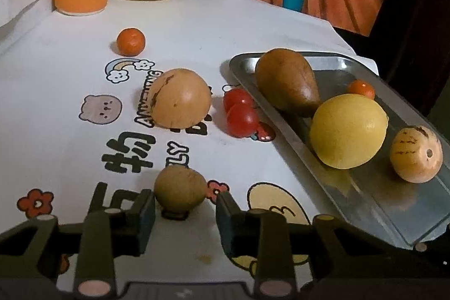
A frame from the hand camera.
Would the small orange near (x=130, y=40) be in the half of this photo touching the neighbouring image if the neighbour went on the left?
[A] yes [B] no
A

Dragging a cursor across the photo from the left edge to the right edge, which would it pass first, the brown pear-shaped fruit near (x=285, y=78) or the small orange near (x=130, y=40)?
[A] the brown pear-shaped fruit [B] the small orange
B

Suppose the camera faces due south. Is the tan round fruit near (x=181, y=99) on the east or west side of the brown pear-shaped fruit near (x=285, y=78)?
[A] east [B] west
A

